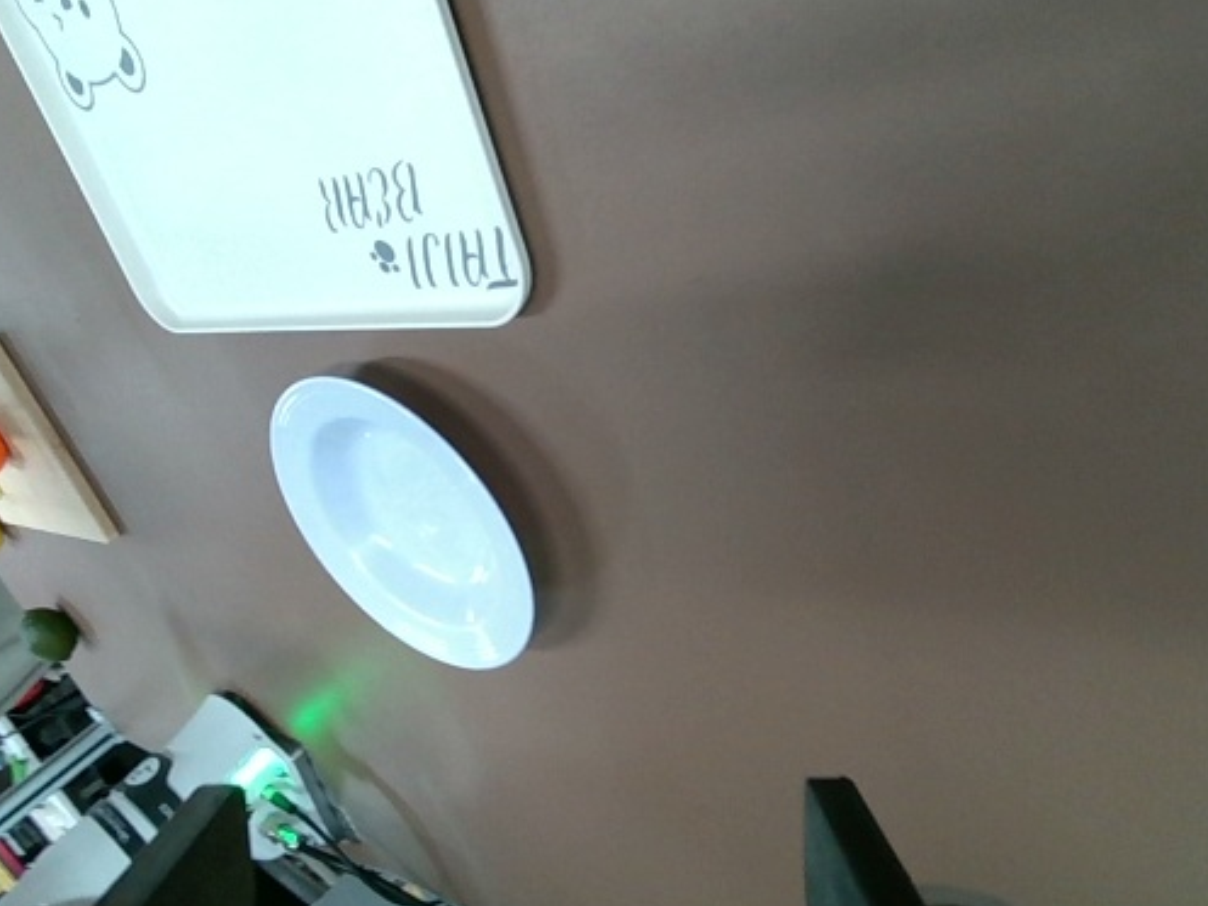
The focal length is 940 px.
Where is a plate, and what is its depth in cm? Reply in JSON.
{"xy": [404, 525], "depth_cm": 63.4}
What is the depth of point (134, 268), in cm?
65.8
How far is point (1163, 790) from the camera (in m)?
0.39
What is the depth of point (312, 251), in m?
0.55
